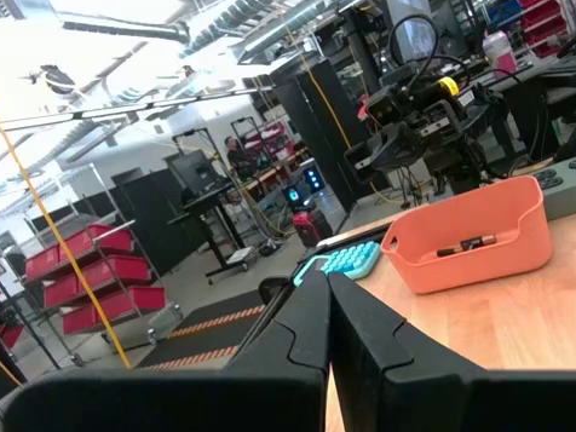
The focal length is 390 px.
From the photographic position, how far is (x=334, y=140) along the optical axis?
3490 millimetres

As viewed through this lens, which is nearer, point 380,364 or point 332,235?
point 380,364

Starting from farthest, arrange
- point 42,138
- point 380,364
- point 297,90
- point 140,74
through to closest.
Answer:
point 140,74, point 42,138, point 297,90, point 380,364

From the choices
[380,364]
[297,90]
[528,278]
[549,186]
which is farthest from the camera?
[297,90]

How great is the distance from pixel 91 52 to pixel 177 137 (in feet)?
4.040

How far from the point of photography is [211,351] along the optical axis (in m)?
2.820

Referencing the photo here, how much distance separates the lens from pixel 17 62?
3.672m

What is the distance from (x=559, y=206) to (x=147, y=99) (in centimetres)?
498.9

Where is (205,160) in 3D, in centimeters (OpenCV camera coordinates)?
(-91.1, -61.3, 435.4)

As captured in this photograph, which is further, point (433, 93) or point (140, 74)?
point (140, 74)

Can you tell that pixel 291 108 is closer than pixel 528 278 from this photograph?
No

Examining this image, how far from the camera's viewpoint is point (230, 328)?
3049 millimetres

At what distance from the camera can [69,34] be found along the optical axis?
11.640 feet

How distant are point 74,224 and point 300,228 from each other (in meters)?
2.095

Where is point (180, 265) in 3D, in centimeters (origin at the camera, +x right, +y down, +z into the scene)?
(-139.3, 64.7, 514.2)

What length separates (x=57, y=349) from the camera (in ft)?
12.277

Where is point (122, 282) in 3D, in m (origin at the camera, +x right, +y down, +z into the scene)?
(-1.491, 0.602, 3.565)

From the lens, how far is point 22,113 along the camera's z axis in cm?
388.7

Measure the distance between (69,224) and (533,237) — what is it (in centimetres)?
393.2

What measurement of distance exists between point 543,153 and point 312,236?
261.9 cm

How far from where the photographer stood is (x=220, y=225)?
4.869 m

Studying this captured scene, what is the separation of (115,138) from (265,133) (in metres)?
1.802

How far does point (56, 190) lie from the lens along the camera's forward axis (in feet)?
13.679
